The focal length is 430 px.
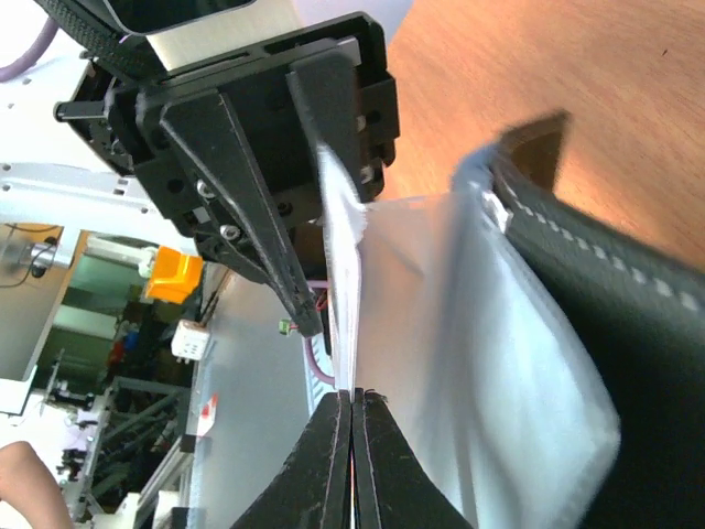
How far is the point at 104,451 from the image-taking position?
3.340 m

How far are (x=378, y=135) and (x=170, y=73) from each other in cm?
8.1

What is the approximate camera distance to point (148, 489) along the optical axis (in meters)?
0.813

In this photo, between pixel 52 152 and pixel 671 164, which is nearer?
pixel 671 164

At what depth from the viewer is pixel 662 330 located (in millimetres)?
73

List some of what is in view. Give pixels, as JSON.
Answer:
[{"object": "thin white card", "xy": [342, 254]}]

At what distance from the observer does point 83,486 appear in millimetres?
2742

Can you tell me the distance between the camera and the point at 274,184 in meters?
0.162

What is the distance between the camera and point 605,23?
0.257 meters

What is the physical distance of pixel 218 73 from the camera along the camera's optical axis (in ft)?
0.463

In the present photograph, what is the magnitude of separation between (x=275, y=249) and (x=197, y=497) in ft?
2.163

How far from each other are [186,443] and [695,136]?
76.2 cm

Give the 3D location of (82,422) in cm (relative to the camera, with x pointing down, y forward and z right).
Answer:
(113.3, 301.1, -187.8)

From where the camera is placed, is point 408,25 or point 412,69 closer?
point 412,69

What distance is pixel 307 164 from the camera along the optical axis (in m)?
0.161

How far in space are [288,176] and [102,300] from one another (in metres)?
5.231

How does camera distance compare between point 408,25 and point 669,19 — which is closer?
point 669,19

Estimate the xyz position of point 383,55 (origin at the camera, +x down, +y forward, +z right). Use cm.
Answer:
(-7.7, 16.2, 1.3)
